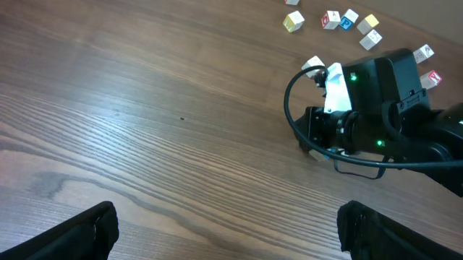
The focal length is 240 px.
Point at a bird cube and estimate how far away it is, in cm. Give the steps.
Location: (294, 20)
Endpoints: (290, 13), (297, 29)
Size in the image = √((297 - 290)² + (29 - 13)²) = 17 px
Real size ≈ 3.8 cm
Depth = focal length · real size / size in the image = 240 · 3.8 / 17 = 53.6 cm
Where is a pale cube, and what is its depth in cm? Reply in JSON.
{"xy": [423, 53], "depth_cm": 57.0}
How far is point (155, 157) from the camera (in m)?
0.416
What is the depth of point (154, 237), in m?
0.381
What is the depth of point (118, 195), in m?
0.389
